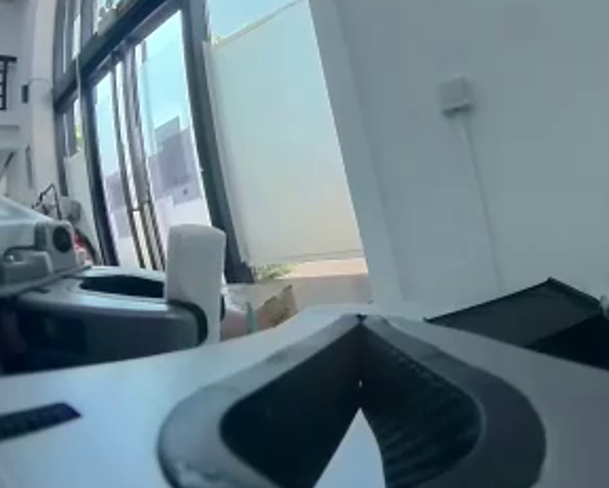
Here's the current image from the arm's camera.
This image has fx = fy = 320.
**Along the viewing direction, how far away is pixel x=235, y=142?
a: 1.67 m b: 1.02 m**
a

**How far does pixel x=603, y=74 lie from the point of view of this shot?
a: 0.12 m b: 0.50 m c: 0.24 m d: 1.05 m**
b

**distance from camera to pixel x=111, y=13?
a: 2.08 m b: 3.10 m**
a

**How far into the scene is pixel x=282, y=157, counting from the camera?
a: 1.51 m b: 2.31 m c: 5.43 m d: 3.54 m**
a

